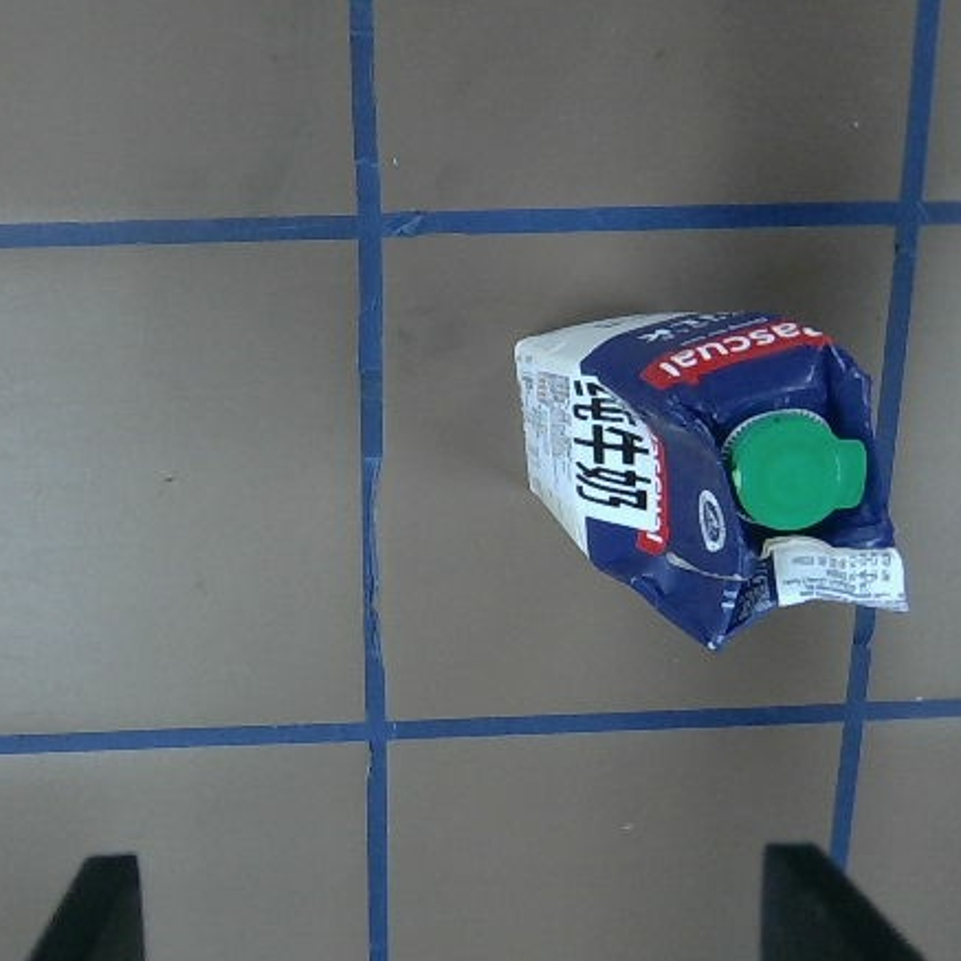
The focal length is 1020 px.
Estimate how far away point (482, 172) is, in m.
0.439
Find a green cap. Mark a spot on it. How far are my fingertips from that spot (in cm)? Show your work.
Where the fingertips would meet: pixel (444, 871), depth ≈ 16.0 cm
Green cap: pixel (797, 471), depth ≈ 27.7 cm
Ahead = object depth − fingertip depth = 27.7 − 16.0 = 11.7 cm
Right of the fingertips ≈ 10.4 cm
Down from the fingertips ≈ -6.6 cm
Straight-line distance = √(ahead² + right² + down²) = √(11.7² + 10.4² + (-6.6)²) = 17.0 cm
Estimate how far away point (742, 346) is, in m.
0.295
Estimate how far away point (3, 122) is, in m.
0.427
